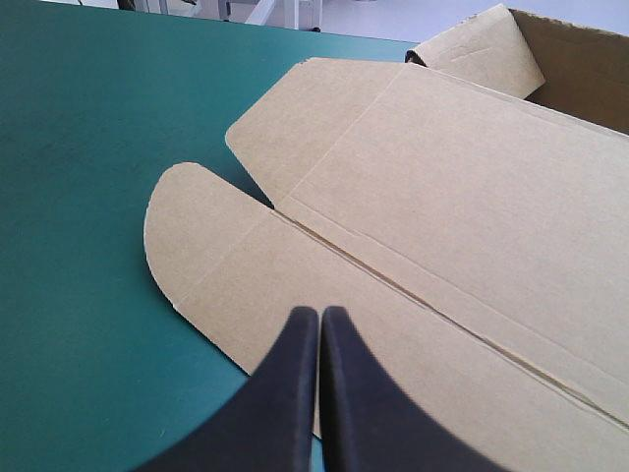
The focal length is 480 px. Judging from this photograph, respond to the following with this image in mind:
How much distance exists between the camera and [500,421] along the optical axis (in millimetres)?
251

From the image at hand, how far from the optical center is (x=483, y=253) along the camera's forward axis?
1.005 feet

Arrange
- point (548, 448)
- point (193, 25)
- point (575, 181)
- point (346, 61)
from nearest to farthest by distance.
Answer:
1. point (548, 448)
2. point (575, 181)
3. point (346, 61)
4. point (193, 25)

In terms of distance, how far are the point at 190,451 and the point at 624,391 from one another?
0.866ft

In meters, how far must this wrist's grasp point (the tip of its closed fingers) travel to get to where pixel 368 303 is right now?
0.181

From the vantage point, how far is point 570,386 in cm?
25.5

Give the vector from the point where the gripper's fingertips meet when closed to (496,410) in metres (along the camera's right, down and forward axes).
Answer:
(0.094, 0.070, 0.132)

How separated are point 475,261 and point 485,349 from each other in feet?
0.185

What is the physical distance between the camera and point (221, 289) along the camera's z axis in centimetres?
32.4

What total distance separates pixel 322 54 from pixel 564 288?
0.481 metres

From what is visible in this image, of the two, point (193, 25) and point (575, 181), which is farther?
point (193, 25)

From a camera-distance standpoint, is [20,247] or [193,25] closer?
[20,247]

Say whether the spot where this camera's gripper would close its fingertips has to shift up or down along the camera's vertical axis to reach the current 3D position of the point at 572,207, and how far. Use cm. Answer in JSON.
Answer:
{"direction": "up", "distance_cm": 3.5}

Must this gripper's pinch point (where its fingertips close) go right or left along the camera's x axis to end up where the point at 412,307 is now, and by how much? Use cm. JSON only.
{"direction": "right", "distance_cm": 5.8}

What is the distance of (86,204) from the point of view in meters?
0.406

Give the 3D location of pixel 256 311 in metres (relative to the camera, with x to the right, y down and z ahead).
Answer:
(-0.037, 0.063, 0.311)

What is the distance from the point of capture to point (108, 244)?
1.217 feet

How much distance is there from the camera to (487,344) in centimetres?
27.5

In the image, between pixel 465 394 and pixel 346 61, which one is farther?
pixel 346 61

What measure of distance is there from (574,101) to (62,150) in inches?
20.38

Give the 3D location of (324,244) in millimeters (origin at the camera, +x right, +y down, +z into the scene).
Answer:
(8, 21, 328)

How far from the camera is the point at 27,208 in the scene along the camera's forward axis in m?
0.398

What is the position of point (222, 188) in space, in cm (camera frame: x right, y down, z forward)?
(-6.9, -1.9, 37.0)

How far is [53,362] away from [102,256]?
0.089 metres

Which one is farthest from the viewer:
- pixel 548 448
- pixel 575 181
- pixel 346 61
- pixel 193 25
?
pixel 193 25

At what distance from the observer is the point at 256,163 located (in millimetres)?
386

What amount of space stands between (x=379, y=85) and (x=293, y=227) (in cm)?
15.2
